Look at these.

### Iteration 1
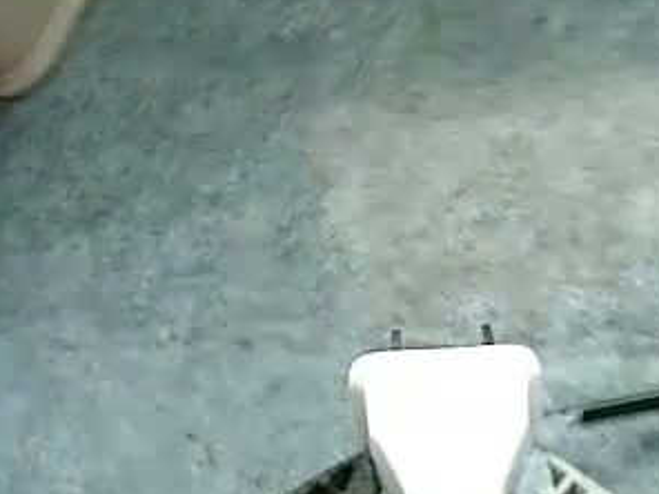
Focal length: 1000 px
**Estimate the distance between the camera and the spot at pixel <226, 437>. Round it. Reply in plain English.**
Depth: 23 cm.

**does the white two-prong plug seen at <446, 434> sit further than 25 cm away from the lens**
No.

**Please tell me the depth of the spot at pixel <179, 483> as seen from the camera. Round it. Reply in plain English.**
Its depth is about 23 cm.


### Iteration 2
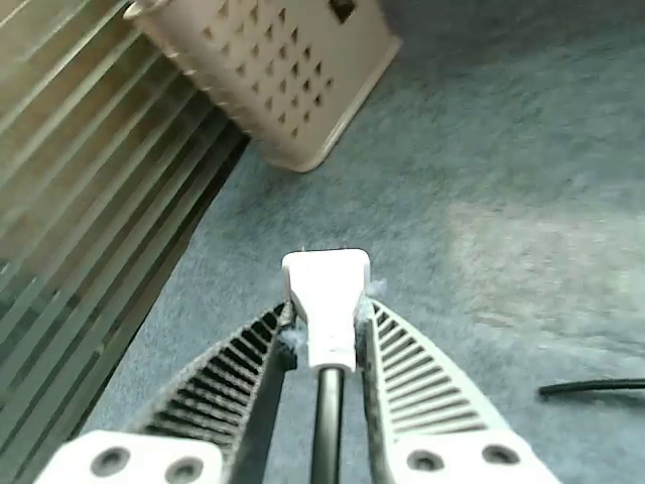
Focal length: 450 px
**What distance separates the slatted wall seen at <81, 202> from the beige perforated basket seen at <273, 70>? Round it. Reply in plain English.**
It comes to 20 cm.

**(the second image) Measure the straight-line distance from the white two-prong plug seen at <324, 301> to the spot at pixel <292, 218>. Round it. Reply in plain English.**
Roughly 22 cm.

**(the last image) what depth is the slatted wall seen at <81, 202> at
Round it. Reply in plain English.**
Close to 38 cm.


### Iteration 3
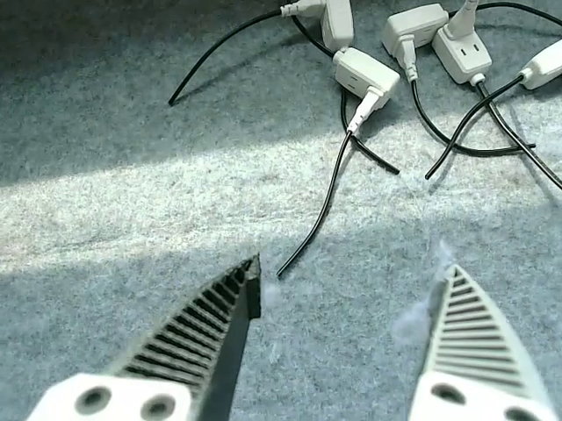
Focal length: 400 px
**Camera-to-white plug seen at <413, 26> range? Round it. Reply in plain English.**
Close to 33 cm.

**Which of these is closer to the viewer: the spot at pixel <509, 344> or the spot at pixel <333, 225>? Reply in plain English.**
The closer one is the spot at pixel <509, 344>.

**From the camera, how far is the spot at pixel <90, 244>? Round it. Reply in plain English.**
I'd estimate 31 cm.

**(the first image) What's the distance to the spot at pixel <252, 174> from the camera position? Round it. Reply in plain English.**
It's about 26 cm away.

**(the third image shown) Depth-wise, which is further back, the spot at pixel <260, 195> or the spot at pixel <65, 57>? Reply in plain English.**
Farther: the spot at pixel <65, 57>

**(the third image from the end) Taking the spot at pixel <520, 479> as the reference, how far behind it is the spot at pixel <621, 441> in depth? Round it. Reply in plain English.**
Around 6 cm deeper.

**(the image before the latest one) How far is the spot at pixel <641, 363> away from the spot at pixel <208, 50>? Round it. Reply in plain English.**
27 cm or so.

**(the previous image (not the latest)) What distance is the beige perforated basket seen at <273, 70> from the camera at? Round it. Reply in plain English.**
Close to 30 cm.

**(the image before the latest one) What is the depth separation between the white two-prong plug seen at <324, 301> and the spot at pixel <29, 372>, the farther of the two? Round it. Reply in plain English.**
The spot at pixel <29, 372> is 26 cm farther back.

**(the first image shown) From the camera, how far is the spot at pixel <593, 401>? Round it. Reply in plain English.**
Around 18 cm.

